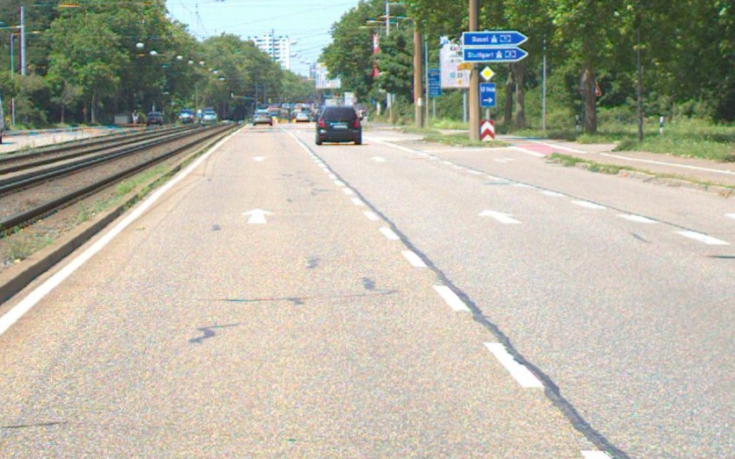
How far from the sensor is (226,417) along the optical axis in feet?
51.1

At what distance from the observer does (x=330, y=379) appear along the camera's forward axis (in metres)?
17.8

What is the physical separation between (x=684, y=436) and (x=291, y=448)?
2.02 metres

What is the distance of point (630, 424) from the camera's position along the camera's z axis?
1532cm

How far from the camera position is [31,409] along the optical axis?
15896 millimetres

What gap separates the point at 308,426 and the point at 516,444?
129cm

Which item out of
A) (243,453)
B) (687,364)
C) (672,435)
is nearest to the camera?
(243,453)

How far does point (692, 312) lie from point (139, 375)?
22.1 ft

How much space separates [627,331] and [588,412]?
19.4ft

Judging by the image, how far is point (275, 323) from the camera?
2215cm

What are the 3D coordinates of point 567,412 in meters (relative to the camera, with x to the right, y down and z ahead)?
(1.05, 0.96, 15.86)

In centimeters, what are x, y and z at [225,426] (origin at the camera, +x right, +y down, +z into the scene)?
(-71, 99, 1512)

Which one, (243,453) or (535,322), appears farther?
(535,322)

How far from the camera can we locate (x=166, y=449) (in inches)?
555

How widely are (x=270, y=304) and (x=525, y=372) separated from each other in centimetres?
645

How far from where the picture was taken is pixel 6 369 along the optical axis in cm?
1839

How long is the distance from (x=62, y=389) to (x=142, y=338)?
3749 millimetres

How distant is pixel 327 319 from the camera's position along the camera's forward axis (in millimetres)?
22729

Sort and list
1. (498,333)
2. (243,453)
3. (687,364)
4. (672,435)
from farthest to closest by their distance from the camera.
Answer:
(498,333), (687,364), (672,435), (243,453)

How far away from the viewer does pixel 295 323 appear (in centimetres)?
2221

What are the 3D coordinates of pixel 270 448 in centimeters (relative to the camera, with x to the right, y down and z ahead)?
(-46, 103, 1425)

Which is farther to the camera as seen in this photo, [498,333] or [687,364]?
[498,333]
